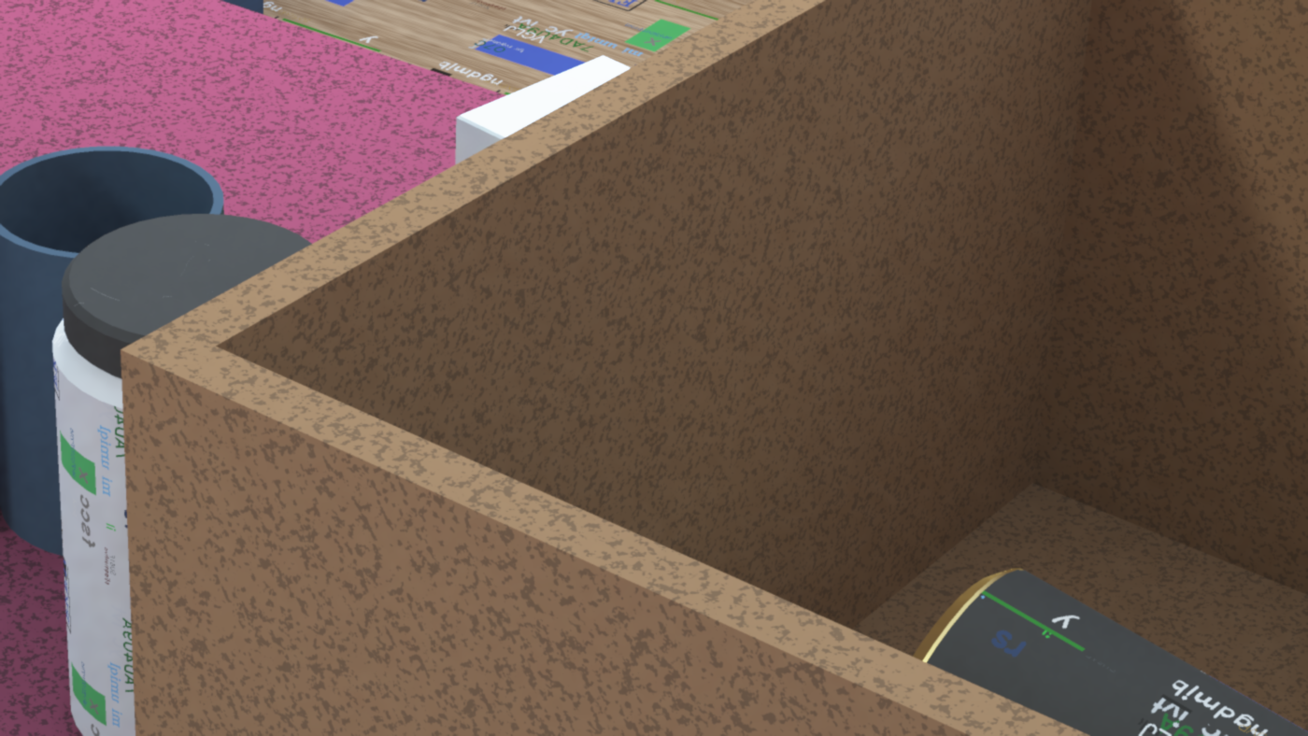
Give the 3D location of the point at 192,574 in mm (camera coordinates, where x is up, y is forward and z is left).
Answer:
(-43, 720, 97)

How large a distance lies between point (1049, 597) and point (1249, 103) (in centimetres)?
20.3

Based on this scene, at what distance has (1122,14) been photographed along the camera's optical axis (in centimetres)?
99.3

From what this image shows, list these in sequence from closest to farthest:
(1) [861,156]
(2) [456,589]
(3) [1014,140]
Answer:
(2) [456,589] < (1) [861,156] < (3) [1014,140]

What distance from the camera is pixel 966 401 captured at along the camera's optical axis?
3.348 ft

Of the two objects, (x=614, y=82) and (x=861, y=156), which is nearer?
(x=614, y=82)

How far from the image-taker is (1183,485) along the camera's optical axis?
104.7 cm

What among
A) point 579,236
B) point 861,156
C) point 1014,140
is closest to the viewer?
point 579,236

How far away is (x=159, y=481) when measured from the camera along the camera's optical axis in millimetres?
714

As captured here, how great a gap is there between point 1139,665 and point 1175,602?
8.14 inches

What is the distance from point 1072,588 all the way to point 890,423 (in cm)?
9.1

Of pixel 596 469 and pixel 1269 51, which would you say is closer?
pixel 596 469

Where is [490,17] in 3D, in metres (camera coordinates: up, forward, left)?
(0.296, 2.899, 0.138)

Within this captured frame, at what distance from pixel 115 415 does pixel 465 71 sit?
6.388 feet

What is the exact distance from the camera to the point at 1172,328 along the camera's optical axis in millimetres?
1026

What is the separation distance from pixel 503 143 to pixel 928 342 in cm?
22.8

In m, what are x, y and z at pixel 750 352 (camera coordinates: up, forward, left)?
(0.004, 0.899, -0.025)

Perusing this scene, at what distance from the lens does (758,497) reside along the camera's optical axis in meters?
0.931

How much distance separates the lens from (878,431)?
0.978 meters

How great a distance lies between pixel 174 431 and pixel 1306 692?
414mm

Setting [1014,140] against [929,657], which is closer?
[929,657]

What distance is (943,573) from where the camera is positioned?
1.037 meters

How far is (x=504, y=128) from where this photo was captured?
1150 mm
